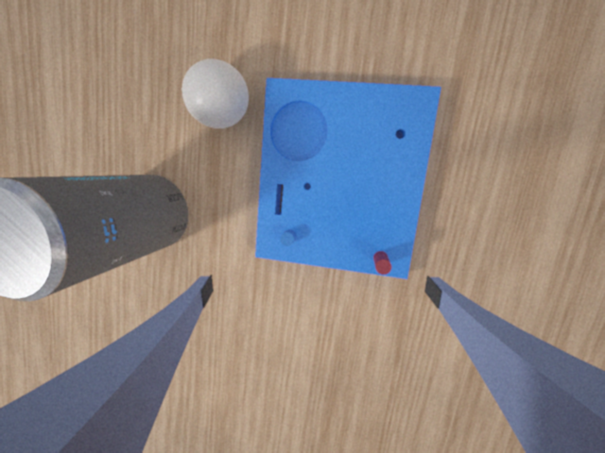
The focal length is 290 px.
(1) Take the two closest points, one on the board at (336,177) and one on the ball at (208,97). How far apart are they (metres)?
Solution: about 0.012 m
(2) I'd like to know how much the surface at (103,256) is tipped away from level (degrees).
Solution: about 90°
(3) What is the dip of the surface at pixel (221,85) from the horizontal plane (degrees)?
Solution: about 35°
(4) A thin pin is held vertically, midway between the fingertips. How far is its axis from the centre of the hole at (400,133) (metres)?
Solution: about 0.089 m
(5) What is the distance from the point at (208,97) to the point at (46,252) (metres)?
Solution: about 0.127 m
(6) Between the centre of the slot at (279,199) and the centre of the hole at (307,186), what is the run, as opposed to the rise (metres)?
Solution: about 0.024 m
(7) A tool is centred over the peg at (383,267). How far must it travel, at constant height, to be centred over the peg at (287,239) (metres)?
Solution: about 0.072 m
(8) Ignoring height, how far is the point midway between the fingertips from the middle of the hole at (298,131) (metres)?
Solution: about 0.085 m
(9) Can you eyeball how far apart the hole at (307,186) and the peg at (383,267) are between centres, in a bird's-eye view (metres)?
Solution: about 0.078 m
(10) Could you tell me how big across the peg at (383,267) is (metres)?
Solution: about 0.011 m
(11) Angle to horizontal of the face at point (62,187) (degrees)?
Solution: about 90°
